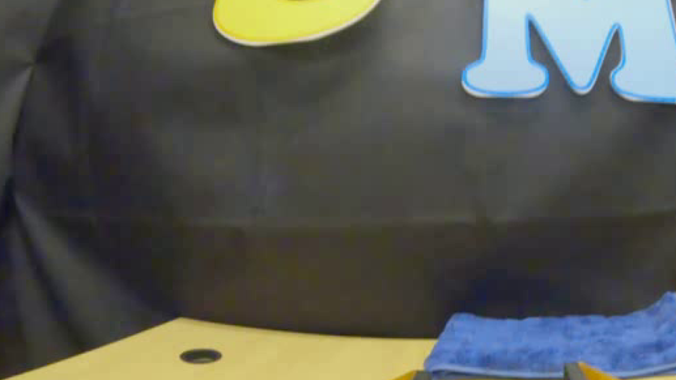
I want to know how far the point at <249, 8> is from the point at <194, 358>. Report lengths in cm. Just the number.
60.7
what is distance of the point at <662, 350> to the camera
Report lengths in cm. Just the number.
33.5
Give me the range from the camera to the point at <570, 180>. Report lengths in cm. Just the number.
49.4
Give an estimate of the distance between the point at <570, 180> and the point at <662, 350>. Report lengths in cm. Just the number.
28.6
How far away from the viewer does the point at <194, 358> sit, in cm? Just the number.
51.6
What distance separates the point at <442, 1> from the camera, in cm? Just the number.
56.9
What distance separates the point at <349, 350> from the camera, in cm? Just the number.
55.2
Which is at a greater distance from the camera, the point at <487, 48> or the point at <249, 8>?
point at <249, 8>
